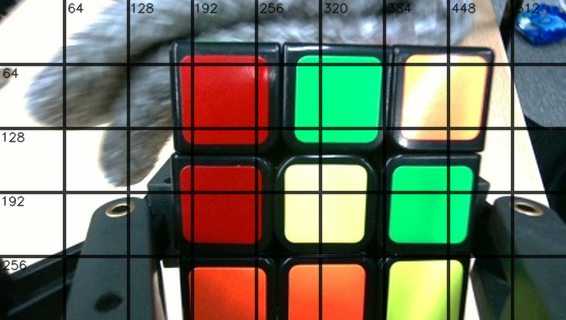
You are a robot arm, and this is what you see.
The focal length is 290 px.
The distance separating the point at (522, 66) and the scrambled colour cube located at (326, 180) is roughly 53 inches.
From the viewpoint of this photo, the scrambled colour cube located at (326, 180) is 3 inches away.
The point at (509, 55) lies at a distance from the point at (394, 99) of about 54 inches.
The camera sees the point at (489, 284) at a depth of 3 inches.
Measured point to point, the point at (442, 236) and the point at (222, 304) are 2 inches apart.
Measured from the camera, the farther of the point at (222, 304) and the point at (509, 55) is the point at (509, 55).
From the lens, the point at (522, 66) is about 41 inches away.
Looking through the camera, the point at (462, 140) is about 3 inches away.
